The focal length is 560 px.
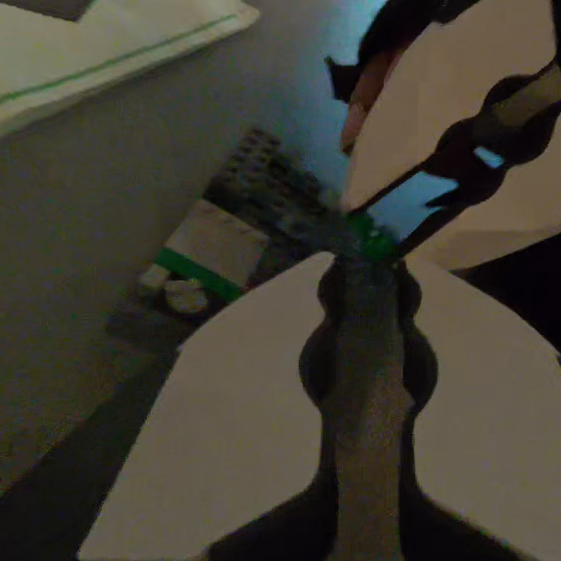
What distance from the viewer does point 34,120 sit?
234 millimetres

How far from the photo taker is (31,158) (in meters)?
0.222

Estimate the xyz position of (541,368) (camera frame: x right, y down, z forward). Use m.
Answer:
(0.043, 0.015, 0.085)

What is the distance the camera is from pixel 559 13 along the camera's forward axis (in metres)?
0.166

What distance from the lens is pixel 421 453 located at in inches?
2.88

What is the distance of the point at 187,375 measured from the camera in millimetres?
92

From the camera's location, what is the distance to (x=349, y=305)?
24.9 cm

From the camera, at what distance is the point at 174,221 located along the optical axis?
9.23 inches

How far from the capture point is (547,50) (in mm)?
156

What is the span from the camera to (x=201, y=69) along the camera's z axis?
299 millimetres
